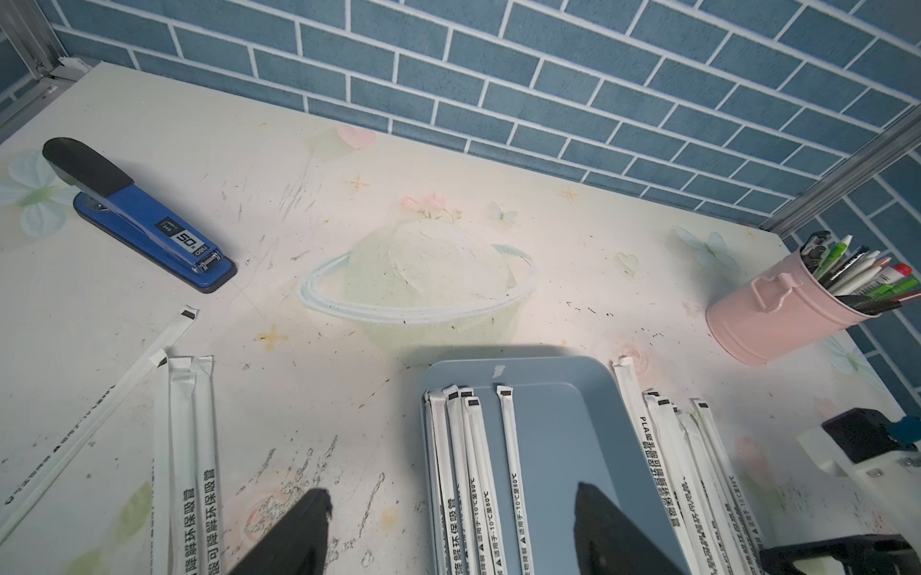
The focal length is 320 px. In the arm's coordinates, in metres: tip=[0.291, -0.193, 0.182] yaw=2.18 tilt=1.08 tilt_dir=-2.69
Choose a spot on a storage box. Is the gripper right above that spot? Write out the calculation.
Storage box: pixel (562, 448)
Spot straight below the gripper: (383, 517)
Offset right in the image ≈ 0.155 m
Offset up in the image ≈ 0.051 m
Image right, in the arm's axes = (cos(yaw), sin(yaw)) = (cos(2.18), sin(2.18)) = (-0.572, 0.820)
Image up, in the arm's axes = (-sin(yaw), cos(yaw)) = (-0.820, -0.572)
Move = offset right × image right + offset up × image up = 0.155 × (-0.572, 0.820) + 0.051 × (-0.820, -0.572) = (-0.130, 0.098) m
Goal = tip + move = (0.291, -0.193) + (-0.130, 0.098) = (0.161, -0.095) m
Distance to move = √((-0.130)² + 0.098²) = 0.163 m
Lined up (within 0.02 m)? 0.163 ≥ 0.02, so no
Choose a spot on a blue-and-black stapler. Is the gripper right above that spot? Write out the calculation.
Blue-and-black stapler: pixel (139, 219)
Spot straight below the gripper: (383, 517)
Offset right in the image ≈ -0.221 m
Offset up in the image ≈ 0.190 m
Image right, in the arm's axes = (cos(yaw), sin(yaw)) = (cos(2.18), sin(2.18)) = (-0.572, 0.820)
Image up, in the arm's axes = (-sin(yaw), cos(yaw)) = (-0.820, -0.572)
Move = offset right × image right + offset up × image up = -0.221 × (-0.572, 0.820) + 0.190 × (-0.820, -0.572) = (-0.029, -0.290) m
Goal = tip + move = (0.291, -0.193) + (-0.029, -0.290) = (0.262, -0.483) m
Distance to move = √((-0.029)² + (-0.290)²) = 0.291 m
Lined up (within 0.02 m)? 0.291 ≥ 0.02, so no
